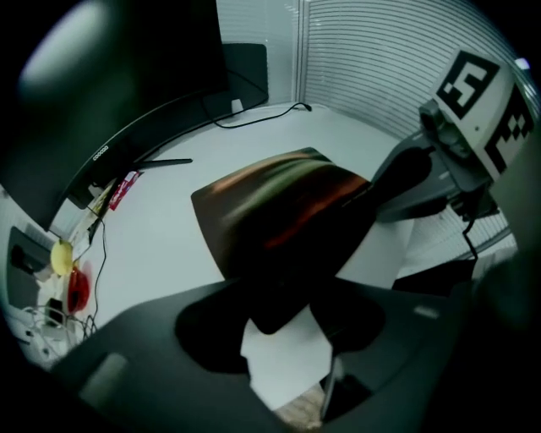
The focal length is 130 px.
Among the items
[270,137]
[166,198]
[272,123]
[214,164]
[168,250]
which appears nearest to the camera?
[168,250]

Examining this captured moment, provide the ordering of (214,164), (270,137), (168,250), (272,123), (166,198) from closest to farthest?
(168,250) < (166,198) < (214,164) < (270,137) < (272,123)

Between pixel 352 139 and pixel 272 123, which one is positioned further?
pixel 272 123

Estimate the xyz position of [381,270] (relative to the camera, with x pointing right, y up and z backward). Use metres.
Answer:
(0.120, -0.061, -0.111)

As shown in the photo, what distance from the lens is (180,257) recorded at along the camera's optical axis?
125 mm

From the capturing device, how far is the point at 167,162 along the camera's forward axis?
0.719ft

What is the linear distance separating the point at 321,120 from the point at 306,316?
19.03 inches

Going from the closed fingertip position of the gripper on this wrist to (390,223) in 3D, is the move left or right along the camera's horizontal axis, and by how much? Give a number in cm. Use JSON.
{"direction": "right", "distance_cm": 15.4}

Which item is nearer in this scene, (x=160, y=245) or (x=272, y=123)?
(x=160, y=245)

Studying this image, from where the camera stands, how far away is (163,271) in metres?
0.12

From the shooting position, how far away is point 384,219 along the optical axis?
0.14 metres

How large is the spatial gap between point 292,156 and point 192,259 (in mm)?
219

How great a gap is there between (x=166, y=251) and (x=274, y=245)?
0.14 m

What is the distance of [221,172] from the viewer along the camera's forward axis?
20.1 cm

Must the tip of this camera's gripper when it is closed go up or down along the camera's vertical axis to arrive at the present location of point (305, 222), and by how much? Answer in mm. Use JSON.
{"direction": "up", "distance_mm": 45}

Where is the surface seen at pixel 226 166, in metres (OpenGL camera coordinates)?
(-0.083, 0.087, -0.210)

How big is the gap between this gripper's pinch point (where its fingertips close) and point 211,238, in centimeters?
8.9

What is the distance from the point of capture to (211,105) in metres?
0.30

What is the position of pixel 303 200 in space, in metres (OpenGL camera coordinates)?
(0.037, 0.018, -0.158)

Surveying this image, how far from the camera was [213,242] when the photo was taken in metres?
0.13

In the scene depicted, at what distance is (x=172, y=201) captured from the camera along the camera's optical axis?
0.17 meters

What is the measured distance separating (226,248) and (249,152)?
18.7cm

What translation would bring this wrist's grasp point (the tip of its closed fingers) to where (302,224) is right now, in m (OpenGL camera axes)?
(0.023, 0.043, -0.030)

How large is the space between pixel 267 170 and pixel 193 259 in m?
0.16

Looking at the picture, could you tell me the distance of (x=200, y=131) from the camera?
31.5 centimetres

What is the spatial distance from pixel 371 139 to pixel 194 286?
0.50 meters

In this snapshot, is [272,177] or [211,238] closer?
[211,238]
